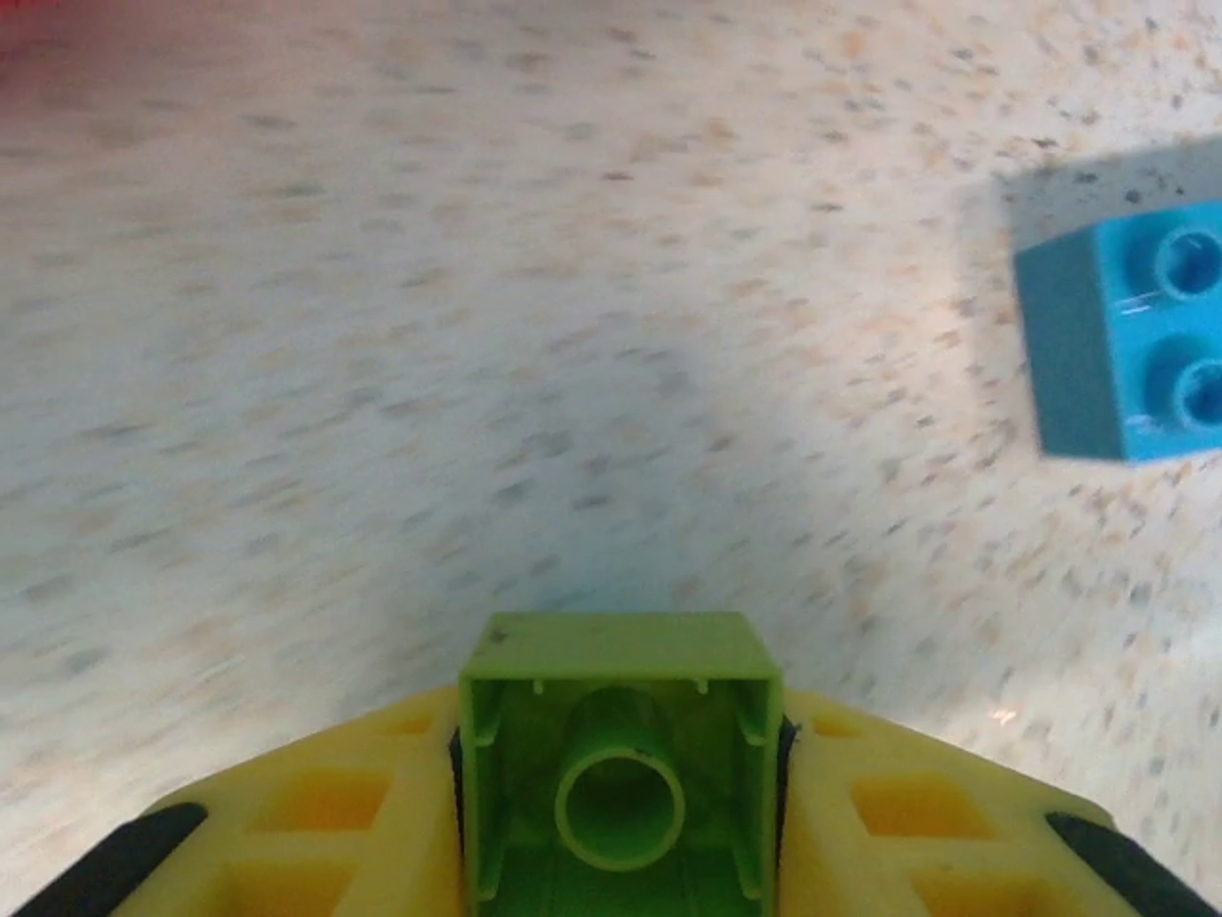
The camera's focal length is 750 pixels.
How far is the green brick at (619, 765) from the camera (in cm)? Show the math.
Physical size ≈ 3.0 cm
Edges: (464, 765), (776, 765)
Size in the image = 776 − 464 = 312 px
Depth = focal length × physical size / size in the image = 750 × 3.0 / 312 = 7.2 cm
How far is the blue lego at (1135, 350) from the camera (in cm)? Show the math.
Physical size ≈ 3.1 cm
Edges: (1115, 218), (1152, 460)
Size in the image = √((1152 − 1115)² + (460 − 218)²) = 245 px
Depth = focal length × physical size / size in the image = 750 × 3.1 / 245 = 9.5 cm
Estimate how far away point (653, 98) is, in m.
0.11
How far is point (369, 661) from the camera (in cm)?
11.3
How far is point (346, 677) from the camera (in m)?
0.11
